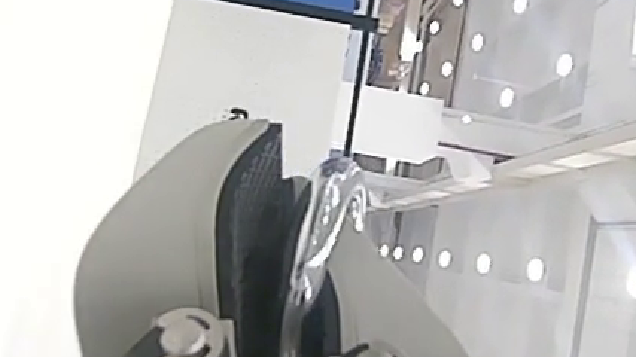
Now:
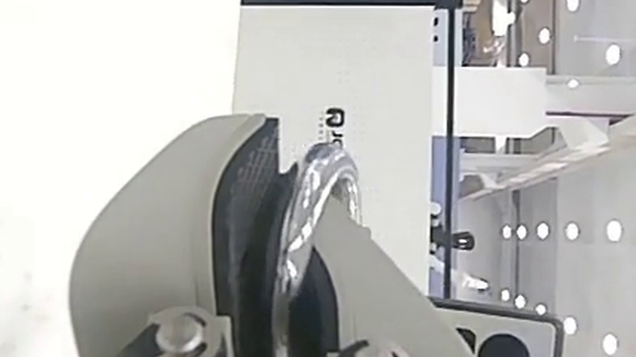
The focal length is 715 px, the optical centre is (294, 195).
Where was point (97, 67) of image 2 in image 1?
[38, 59]
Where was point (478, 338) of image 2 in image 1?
out of view
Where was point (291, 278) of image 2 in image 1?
moved
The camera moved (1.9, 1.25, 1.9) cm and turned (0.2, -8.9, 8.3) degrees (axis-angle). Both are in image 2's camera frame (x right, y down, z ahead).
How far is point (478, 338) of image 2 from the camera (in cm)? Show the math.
In image 1: out of view, so can't triangulate
Depth ≈ 24.6 cm
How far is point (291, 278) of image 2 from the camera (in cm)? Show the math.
In image 1: it moved, so can't triangulate
Depth ≈ 11.7 cm
